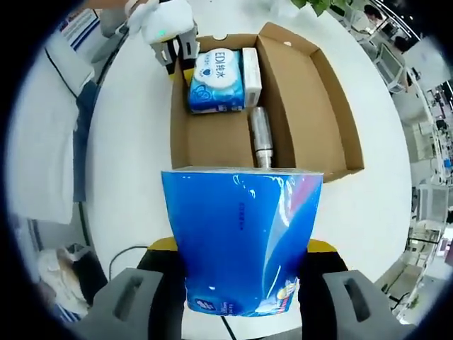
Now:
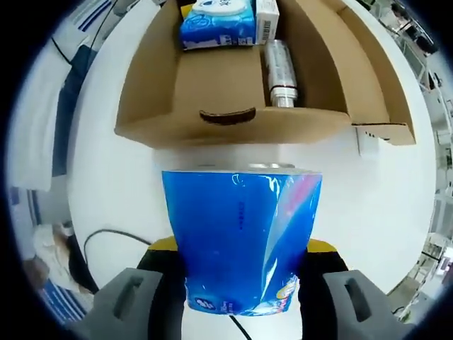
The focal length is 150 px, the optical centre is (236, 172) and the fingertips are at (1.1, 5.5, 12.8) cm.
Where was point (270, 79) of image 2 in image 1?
[255, 143]
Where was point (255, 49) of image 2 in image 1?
[243, 113]
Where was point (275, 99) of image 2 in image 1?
[259, 159]
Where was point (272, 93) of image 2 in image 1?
[257, 154]
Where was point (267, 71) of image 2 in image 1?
[253, 136]
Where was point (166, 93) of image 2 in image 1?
[180, 146]
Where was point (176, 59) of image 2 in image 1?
[186, 119]
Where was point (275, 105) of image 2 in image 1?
[259, 164]
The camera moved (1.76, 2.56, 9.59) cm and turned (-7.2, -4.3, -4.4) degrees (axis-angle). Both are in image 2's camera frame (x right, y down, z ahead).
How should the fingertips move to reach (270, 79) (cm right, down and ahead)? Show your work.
Same point in image 1: (255, 143)
Lens distortion: too large to triangulate
Depth: about 13.2 cm
Right of the camera: about 3.6 cm
Down from the camera: about -9.8 cm
Offset = (right, down, depth) - fingertips = (3.6, -9.8, 13.2) - (1.1, 5.5, 12.8) = (2.5, -15.3, 0.4) cm
Between the fingers? no
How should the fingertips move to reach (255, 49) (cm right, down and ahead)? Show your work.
Same point in image 1: (243, 113)
Lens distortion: too large to triangulate
Depth: about 15.3 cm
Right of the camera: about 2.6 cm
Down from the camera: about -17.1 cm
Offset = (right, down, depth) - fingertips = (2.6, -17.1, 15.3) - (1.1, 5.5, 12.8) = (1.5, -22.6, 2.5) cm
Between the fingers? no
